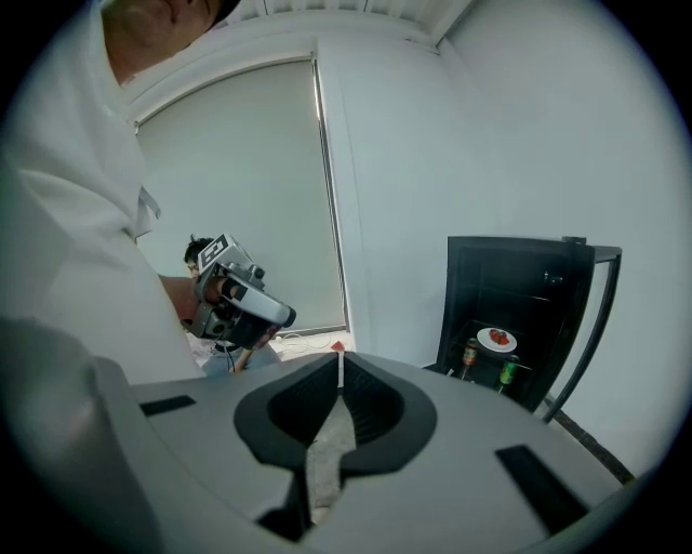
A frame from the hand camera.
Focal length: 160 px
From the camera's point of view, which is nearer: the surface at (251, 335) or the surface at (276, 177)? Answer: the surface at (251, 335)
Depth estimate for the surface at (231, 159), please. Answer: 79.1 cm
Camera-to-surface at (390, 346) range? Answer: 96.4 cm
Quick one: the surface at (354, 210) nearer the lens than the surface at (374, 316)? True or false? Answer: true
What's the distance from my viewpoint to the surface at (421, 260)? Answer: 87.1 cm
